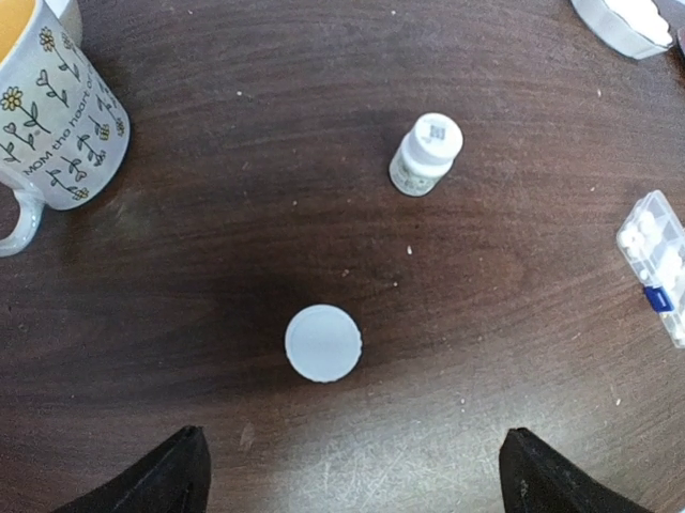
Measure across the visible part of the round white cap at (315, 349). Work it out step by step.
Physical span ≈ 3.0 cm
Edge pixels: (296, 370), (349, 316)
Apparent span = √((349 - 296)² + (370 - 316)²) = 76 px
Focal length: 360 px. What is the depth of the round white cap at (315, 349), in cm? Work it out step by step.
Distance from the camera = focal length · physical span / apparent span = 360 · 3.0 / 76 = 14.2 cm
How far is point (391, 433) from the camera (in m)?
0.187
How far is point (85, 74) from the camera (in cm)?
13.6
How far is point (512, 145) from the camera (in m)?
0.228
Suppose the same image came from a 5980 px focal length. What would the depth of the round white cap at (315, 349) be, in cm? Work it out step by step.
Distance from the camera = focal length · physical span / apparent span = 5980 · 3.0 / 76 = 236.1 cm
